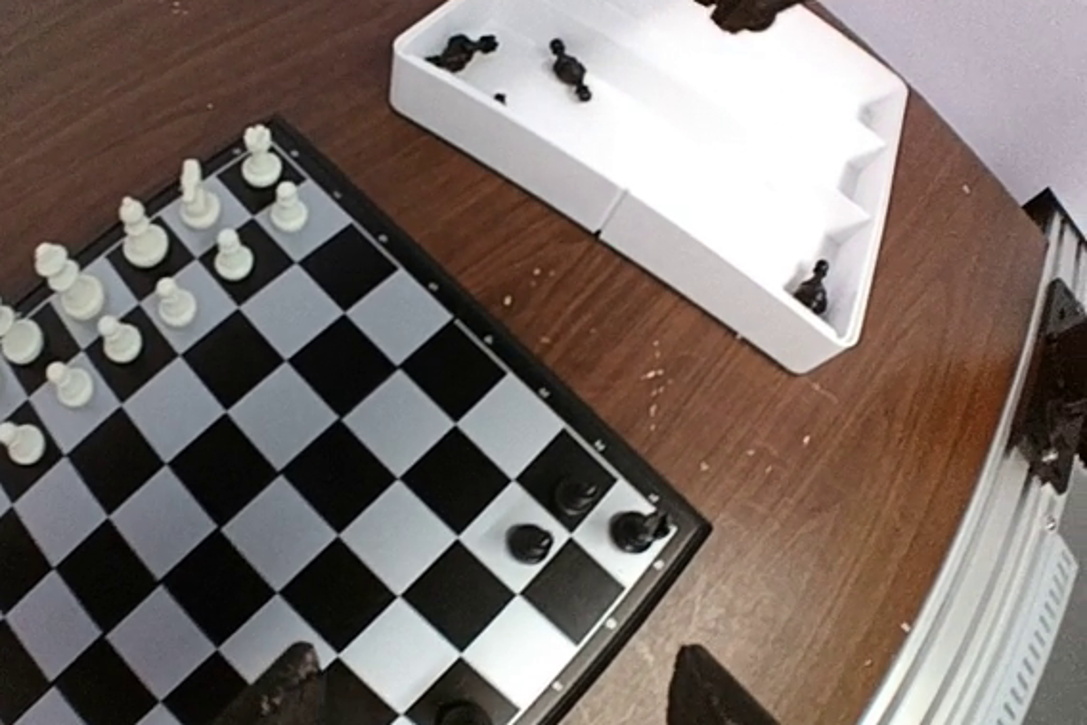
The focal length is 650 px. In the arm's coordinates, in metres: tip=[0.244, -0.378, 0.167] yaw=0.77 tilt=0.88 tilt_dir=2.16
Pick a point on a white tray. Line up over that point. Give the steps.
White tray: at (728, 159)
Going straight down, the gripper lands at: (415, 650)
Gap right in the picture ≈ 0.168 m
Gap up in the picture ≈ 0.262 m
Picture right, in the arm's axes = (cos(yaw), sin(yaw)) = (cos(0.77), sin(0.77)) = (0.718, 0.696)
Picture up, in the arm's axes = (-sin(yaw), cos(yaw)) = (-0.696, 0.718)
Move = gap right × picture right + gap up × picture up = 0.168 × (0.718, 0.696) + 0.262 × (-0.696, 0.718) = (-0.062, 0.305) m
Target = tip + move = (0.244, -0.378) + (-0.062, 0.305) = (0.182, -0.073) m
Length of the move = √((-0.062)² + 0.305²) = 0.311 m
Lined up already (within 0.02 m)? 0.311 ≥ 0.02, so no
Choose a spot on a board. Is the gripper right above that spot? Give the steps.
Board: at (310, 465)
Going straight down, the gripper lands at: (415, 650)
Gap right in the picture ≈ -0.043 m
Gap up in the picture ≈ 0.067 m
Picture right, in the arm's axes = (cos(yaw), sin(yaw)) = (cos(0.77), sin(0.77)) = (0.718, 0.696)
Picture up, in the arm's axes = (-sin(yaw), cos(yaw)) = (-0.696, 0.718)
Move = gap right × picture right + gap up × picture up = -0.043 × (0.718, 0.696) + 0.067 × (-0.696, 0.718) = (-0.078, 0.018) m
Target = tip + move = (0.244, -0.378) + (-0.078, 0.018) = (0.166, -0.360) m
Length of the move = √((-0.078)² + 0.018²) = 0.080 m
Lined up (within 0.02 m)? 0.080 ≥ 0.02, so no
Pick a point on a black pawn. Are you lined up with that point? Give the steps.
Black pawn: at (634, 528)
Going straight down, the gripper lands at: (415, 650)
Gap right in the picture ≈ 0.082 m
Gap up in the picture ≈ 0.047 m
Picture right, in the arm's axes = (cos(yaw), sin(yaw)) = (cos(0.77), sin(0.77)) = (0.718, 0.696)
Picture up, in the arm's axes = (-sin(yaw), cos(yaw)) = (-0.696, 0.718)
Move = gap right × picture right + gap up × picture up = 0.082 × (0.718, 0.696) + 0.047 × (-0.696, 0.718) = (0.026, 0.091) m
Target = tip + move = (0.244, -0.378) + (0.026, 0.091) = (0.270, -0.287) m
Length of the move = √(0.026² + 0.091²) = 0.095 m
Lined up (within 0.02 m)? 0.095 ≥ 0.02, so no
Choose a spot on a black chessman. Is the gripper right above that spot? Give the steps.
Black chessman: at (565, 67)
Going straight down, the gripper lands at: (415, 650)
Gap right in the picture ≈ 0.065 m
Gap up in the picture ≈ 0.301 m
Picture right, in the arm's axes = (cos(yaw), sin(yaw)) = (cos(0.77), sin(0.77)) = (0.718, 0.696)
Picture up, in the arm's axes = (-sin(yaw), cos(yaw)) = (-0.696, 0.718)
Move = gap right × picture right + gap up × picture up = 0.065 × (0.718, 0.696) + 0.301 × (-0.696, 0.718) = (-0.163, 0.261) m
Target = tip + move = (0.244, -0.378) + (-0.163, 0.261) = (0.081, -0.117) m
Length of the move = √((-0.163)² + 0.261²) = 0.308 m
Lined up (within 0.02 m)? 0.308 ≥ 0.02, so no
